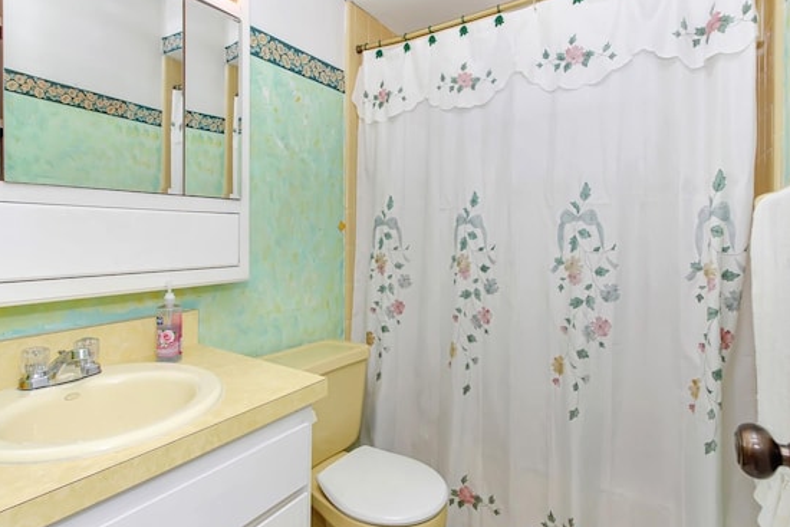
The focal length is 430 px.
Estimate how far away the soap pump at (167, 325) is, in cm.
117.9
